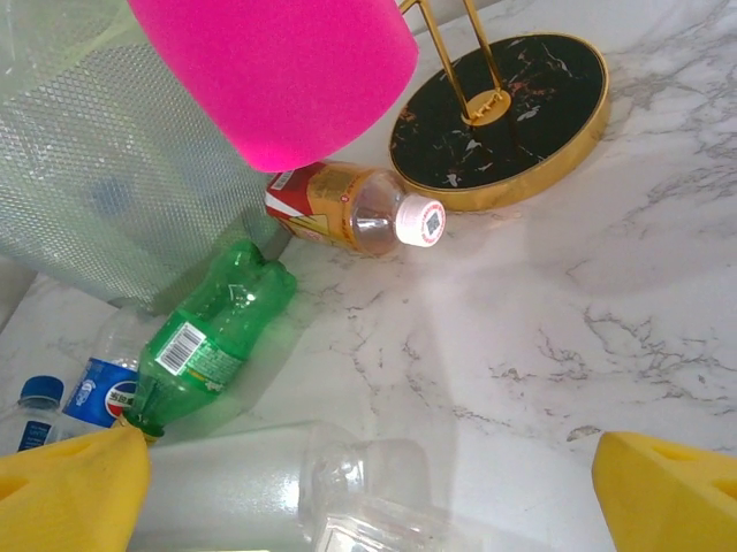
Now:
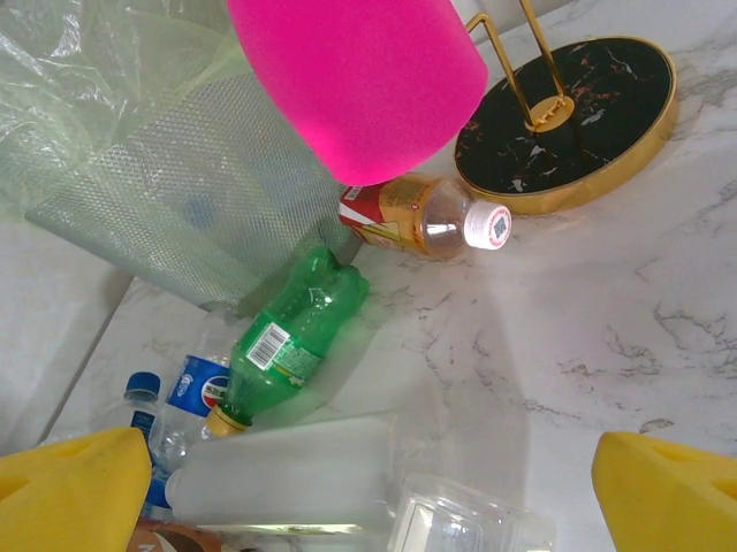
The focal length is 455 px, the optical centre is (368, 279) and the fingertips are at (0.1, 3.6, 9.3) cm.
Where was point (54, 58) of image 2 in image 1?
out of view
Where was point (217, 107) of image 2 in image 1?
[120, 77]
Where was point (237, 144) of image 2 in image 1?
[146, 121]
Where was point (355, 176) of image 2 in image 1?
[264, 159]
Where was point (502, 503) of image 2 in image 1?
[427, 521]
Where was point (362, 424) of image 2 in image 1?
[279, 437]
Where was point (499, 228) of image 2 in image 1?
[432, 224]
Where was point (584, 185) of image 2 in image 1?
[518, 183]
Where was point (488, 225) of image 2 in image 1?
[421, 221]
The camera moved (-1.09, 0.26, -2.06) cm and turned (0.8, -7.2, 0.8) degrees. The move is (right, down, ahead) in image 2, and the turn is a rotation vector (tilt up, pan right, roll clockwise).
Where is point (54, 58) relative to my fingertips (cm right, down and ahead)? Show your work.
Match in image 1: out of view, so can't triangulate
Depth by eye ≈ 22.3 cm
Right of the camera ≈ -15.6 cm
Down from the camera ≈ -11.0 cm
From the fingertips = (right, down, depth) - fingertips = (-15.6, -11.0, 22.3) - (0.1, 3.6, 9.3) = (-15.7, -14.6, 13.0) cm
Between the fingers? no
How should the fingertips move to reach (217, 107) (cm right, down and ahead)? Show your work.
Match in image 1: (120, 77)
Lens distortion: small
Without the rotation = (120, 77) rotated by (-0.8, 7.2, -0.8) degrees = (188, 99)
Disparity in x = 188 - 217 = -29 px
Pixels from centre = 188 - 368 = -180 px
Depth = (focal length × move right - pixels from centre × move ahead) / disparity = (455 × (-1.09) - (-180) × (-2.06)) / (-29) = (-495.95 - 370.8) / (-29) = -866.75 / (-29) = 29.9 cm
Right of the camera = (x - centre x) × depth / focal length = (217 - 368) × 29.9 / 455 = -9.9 cm
Down from the camera = (y - centre y) × depth / focal length = (107 - 279) × 29.9 / 455 = -11.3 cm
From the fingertips = (right, down, depth) - fingertips = (-9.9, -11.3, 29.9) - (0.1, 3.6, 9.3) = (-10.0, -14.9, 20.6) cm
Between the fingers? no
